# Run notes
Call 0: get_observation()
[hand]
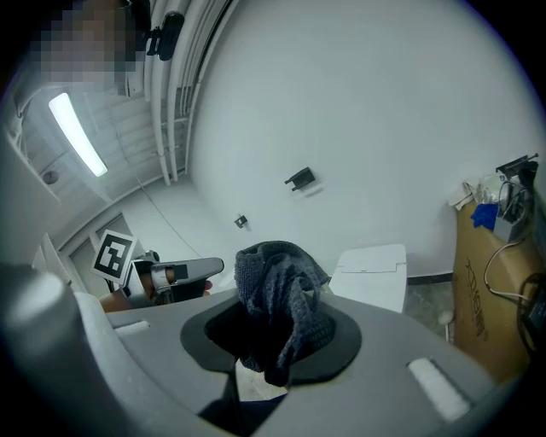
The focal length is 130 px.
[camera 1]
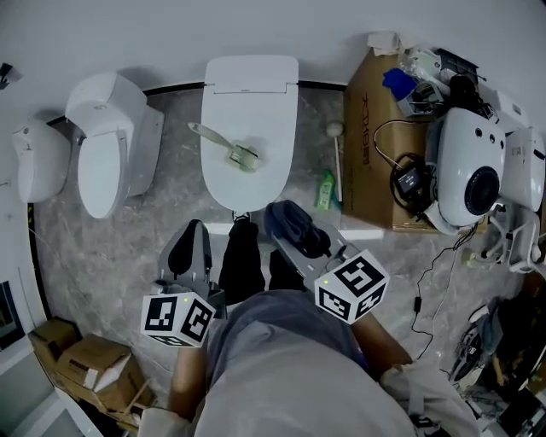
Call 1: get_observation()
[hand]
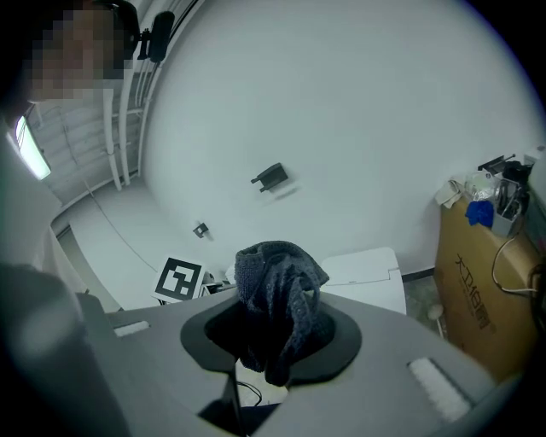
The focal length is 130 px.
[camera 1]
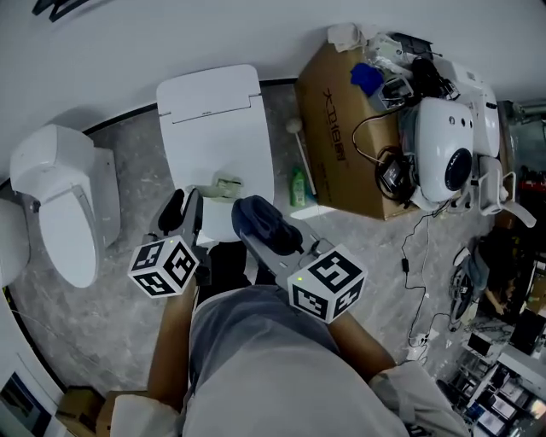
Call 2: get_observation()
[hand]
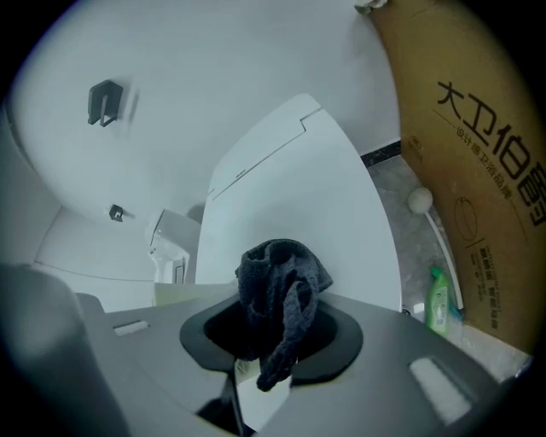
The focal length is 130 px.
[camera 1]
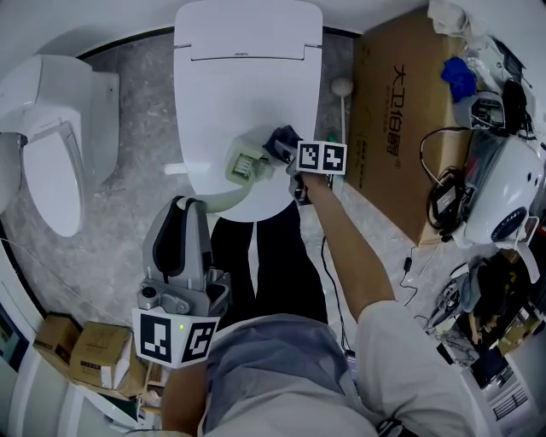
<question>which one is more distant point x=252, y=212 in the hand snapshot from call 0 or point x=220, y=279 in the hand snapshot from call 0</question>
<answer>point x=220, y=279 in the hand snapshot from call 0</answer>
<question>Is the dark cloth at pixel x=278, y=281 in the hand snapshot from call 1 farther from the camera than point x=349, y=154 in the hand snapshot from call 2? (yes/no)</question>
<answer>no</answer>
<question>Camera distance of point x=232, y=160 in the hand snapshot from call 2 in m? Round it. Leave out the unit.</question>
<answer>0.3</answer>
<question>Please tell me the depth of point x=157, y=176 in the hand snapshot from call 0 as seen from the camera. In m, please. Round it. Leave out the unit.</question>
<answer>1.9</answer>
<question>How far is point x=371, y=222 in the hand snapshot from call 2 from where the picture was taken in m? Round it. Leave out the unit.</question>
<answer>0.1</answer>
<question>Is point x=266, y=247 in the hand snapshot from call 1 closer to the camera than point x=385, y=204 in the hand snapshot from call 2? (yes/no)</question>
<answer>yes</answer>
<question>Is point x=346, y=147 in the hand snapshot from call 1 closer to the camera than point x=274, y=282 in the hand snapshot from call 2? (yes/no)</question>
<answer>no</answer>
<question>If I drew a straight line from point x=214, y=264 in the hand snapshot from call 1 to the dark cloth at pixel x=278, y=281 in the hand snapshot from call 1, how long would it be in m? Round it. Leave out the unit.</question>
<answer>2.2</answer>
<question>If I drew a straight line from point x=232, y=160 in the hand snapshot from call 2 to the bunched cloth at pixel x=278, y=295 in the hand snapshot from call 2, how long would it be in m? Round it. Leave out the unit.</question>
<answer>0.4</answer>
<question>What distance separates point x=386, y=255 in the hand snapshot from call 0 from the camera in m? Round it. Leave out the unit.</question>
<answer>0.5</answer>
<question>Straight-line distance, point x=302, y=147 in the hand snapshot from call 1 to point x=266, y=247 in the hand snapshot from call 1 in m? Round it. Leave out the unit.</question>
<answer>0.6</answer>
